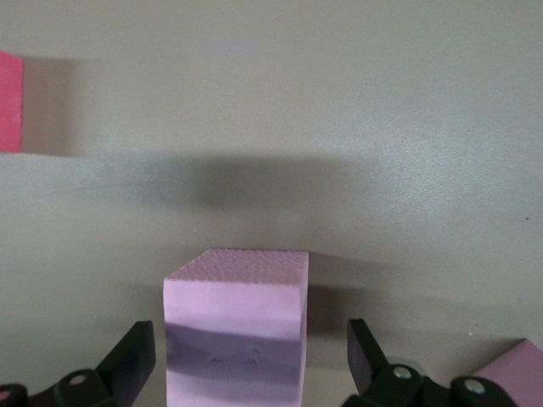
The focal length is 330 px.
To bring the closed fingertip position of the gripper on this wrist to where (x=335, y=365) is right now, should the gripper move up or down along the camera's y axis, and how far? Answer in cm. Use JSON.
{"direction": "down", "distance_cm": 3.3}

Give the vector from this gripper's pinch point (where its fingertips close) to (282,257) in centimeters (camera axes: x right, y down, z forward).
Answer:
(1.6, -3.2, 1.0)

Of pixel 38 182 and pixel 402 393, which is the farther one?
pixel 38 182

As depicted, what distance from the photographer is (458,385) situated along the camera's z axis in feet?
0.32

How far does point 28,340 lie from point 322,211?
0.22m

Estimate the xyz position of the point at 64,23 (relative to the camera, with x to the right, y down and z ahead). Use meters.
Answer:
(-0.129, -0.112, 0.201)

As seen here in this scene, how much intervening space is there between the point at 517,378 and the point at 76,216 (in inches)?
10.33

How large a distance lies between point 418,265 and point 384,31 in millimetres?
126

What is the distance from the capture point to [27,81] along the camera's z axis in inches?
8.21

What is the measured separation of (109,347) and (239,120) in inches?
6.62

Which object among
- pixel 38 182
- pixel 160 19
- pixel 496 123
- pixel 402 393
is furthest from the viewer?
pixel 38 182

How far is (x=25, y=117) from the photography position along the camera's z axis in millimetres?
211

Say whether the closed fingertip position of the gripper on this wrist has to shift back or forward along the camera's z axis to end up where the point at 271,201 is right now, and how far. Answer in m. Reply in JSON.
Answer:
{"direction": "forward", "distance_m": 0.024}

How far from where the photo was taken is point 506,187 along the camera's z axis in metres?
0.17

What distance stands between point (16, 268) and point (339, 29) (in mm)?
255

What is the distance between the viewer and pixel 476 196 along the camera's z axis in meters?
0.17

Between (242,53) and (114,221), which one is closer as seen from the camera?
(242,53)

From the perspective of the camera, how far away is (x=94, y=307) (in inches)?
8.36

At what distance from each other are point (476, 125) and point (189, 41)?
0.537ft

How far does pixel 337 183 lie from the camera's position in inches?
7.14

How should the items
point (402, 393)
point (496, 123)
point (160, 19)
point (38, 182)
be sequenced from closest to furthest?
point (402, 393), point (496, 123), point (160, 19), point (38, 182)

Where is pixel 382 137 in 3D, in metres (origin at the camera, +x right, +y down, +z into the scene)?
(0.058, -0.036, 0.176)

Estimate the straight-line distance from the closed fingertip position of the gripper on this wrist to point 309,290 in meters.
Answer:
0.04

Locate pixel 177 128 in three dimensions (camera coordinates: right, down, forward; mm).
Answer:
(-57, -45, 194)

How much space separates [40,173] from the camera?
8.34 inches

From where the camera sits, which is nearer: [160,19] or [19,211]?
[160,19]

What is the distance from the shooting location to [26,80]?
0.21 m
